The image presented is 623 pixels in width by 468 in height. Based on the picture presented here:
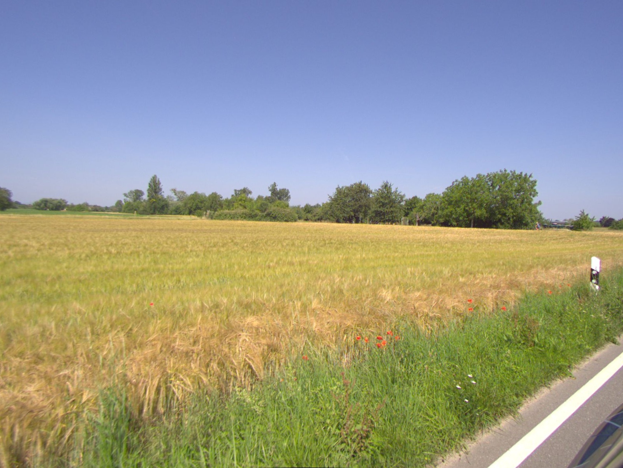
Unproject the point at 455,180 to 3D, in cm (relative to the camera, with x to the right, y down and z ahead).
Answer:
(2668, -950, 7187)

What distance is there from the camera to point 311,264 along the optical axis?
13.0 m

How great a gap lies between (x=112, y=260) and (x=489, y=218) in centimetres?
7046

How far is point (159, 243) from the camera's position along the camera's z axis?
18.1 meters

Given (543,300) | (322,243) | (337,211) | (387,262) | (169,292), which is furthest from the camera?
(337,211)

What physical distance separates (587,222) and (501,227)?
2138 centimetres

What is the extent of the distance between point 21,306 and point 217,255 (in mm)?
8619

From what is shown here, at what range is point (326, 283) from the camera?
867 cm

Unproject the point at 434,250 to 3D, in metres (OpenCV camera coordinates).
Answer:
(6.60, 0.86, 20.80)

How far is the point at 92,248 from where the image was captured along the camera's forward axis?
48.7ft

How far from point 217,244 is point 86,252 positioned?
6.37 meters

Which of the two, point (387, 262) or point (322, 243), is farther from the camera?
point (322, 243)

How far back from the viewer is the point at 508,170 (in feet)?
224

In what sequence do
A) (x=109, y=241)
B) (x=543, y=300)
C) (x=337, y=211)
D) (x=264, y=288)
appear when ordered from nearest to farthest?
(x=543, y=300)
(x=264, y=288)
(x=109, y=241)
(x=337, y=211)

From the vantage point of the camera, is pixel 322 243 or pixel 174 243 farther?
pixel 322 243

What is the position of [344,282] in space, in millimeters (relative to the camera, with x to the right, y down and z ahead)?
(746, 1044, 8647)

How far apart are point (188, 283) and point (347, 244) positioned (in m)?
14.7

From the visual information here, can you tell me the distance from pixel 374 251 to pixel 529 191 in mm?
56091

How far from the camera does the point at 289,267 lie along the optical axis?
1191 cm

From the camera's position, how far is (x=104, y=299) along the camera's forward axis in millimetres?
6503

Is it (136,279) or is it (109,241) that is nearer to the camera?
(136,279)

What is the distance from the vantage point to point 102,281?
8.59 m

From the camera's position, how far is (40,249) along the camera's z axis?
45.1 feet
